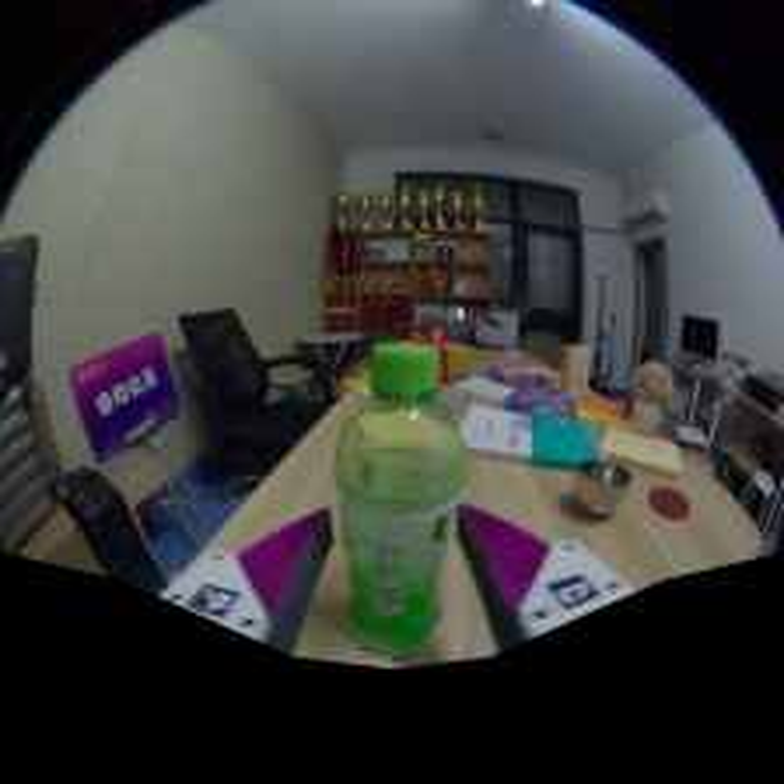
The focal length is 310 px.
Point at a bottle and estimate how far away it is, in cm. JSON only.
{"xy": [400, 519], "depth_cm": 11.6}
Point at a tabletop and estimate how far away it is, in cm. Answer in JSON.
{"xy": [274, 484], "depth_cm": 37.5}
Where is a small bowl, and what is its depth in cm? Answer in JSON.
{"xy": [600, 488], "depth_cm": 27.5}
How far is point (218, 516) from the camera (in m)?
1.204
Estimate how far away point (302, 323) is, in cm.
283.3
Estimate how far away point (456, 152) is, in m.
2.765
